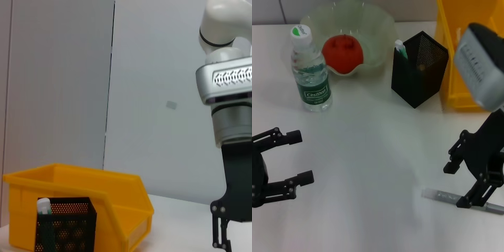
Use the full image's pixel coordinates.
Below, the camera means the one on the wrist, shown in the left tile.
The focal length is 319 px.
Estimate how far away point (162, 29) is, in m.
0.92
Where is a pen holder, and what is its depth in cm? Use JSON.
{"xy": [65, 231], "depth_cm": 39.6}
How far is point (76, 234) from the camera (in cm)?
40.1
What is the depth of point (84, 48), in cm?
83.0
